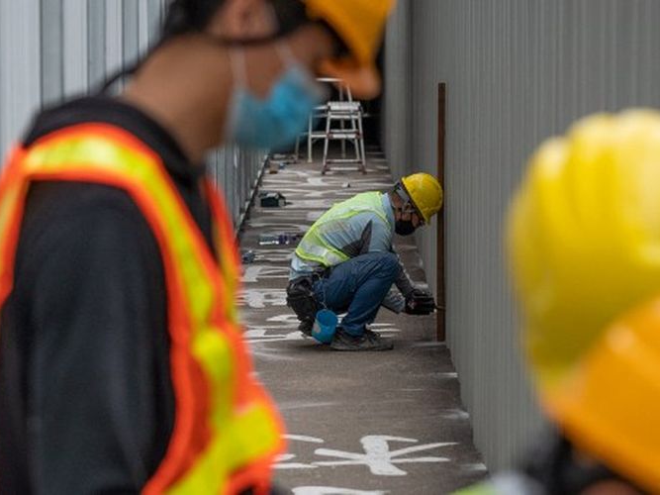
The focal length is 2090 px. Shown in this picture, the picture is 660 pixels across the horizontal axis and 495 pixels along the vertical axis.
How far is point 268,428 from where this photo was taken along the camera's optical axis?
10.3 feet

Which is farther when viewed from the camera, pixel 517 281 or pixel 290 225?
pixel 290 225

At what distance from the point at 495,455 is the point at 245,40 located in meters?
6.21

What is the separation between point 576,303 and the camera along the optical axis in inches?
71.9

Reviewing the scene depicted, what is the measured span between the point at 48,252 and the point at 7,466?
1.14ft

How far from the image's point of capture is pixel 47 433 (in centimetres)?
272

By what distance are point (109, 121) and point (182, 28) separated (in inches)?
8.4

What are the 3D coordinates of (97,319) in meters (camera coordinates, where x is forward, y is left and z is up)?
(2.69, 0.30, -0.09)

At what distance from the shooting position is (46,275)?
271 centimetres

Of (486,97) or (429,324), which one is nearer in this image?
(486,97)

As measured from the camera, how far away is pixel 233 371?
2.95 m

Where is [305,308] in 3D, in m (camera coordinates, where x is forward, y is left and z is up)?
(13.84, 0.16, -0.40)

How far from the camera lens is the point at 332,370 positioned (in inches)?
503

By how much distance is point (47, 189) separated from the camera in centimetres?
279

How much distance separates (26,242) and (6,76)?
13.2ft

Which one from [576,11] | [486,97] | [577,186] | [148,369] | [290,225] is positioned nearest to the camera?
[577,186]

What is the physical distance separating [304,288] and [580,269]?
39.7 ft

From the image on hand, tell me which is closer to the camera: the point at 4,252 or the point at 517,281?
the point at 517,281

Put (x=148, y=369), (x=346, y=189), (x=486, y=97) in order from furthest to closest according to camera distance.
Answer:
(x=346, y=189)
(x=486, y=97)
(x=148, y=369)

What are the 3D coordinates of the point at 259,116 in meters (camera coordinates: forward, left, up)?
(3.05, 0.10, 0.19)

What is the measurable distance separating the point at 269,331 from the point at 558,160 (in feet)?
41.4

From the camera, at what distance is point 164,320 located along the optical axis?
278 cm

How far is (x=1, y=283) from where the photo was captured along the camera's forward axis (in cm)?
279
